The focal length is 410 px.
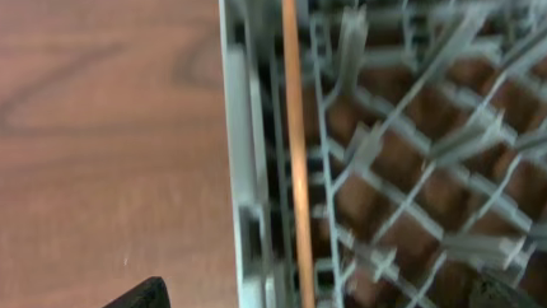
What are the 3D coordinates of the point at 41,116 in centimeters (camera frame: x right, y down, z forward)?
(-15.6, -2.5, 29.3)

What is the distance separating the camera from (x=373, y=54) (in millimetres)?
254

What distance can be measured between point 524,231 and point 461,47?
11.7 cm

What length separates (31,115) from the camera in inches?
11.56

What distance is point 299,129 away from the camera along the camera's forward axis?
0.209 meters

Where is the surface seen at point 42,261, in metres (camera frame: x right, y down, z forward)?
(-0.146, 0.069, 0.275)

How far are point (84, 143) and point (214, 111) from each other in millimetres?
89

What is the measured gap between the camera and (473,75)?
0.254 metres

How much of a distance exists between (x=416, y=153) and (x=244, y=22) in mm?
132

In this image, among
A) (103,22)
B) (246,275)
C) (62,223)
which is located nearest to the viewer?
(246,275)

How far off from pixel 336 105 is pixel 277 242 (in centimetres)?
9.4

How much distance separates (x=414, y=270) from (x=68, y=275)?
0.217 metres

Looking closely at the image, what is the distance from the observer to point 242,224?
165 millimetres

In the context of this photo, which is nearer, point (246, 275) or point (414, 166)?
point (246, 275)

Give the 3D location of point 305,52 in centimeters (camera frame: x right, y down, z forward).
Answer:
(2.1, -6.4, 26.1)

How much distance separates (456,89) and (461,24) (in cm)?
7.2

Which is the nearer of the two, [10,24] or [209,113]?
[209,113]

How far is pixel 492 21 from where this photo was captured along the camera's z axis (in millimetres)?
252

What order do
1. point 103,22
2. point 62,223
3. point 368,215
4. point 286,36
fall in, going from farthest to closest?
point 103,22 → point 62,223 → point 368,215 → point 286,36

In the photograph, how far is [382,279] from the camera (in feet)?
0.809

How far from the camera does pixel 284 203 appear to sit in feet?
0.789

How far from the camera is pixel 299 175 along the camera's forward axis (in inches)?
8.30

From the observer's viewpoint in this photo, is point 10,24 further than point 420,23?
Yes
